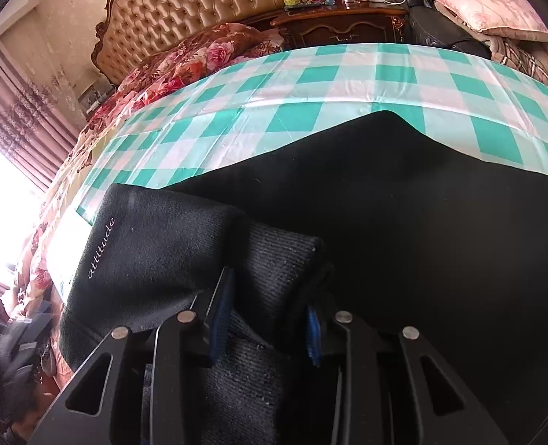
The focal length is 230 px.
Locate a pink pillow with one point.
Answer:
(489,7)

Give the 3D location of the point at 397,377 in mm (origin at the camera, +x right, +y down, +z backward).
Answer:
(41, 51, -54)

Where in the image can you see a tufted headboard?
(181, 11)

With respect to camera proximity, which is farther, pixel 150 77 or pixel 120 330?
pixel 150 77

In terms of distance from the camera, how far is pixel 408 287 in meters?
0.104

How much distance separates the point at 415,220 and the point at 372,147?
5.7 centimetres

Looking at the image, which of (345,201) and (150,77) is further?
(150,77)

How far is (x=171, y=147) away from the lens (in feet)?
1.058

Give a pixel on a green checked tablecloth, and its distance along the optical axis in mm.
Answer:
(305, 81), 276 mm

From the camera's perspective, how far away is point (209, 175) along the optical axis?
7.52 inches

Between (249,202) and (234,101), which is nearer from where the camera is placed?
(249,202)

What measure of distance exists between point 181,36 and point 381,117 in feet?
5.774

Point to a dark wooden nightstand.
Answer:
[342, 18]

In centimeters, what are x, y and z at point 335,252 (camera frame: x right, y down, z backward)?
(3.6, 1.8, -12.9)

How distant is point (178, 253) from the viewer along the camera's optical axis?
13.1 centimetres

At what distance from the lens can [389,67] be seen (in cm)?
23.3

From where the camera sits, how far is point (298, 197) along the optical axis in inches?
6.11

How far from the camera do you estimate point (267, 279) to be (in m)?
0.103

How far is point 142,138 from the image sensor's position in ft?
1.406

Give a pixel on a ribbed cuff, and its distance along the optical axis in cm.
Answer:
[276,264], 10.5 cm

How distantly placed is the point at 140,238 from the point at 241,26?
3.980 feet

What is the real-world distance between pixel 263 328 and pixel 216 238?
5.5 centimetres
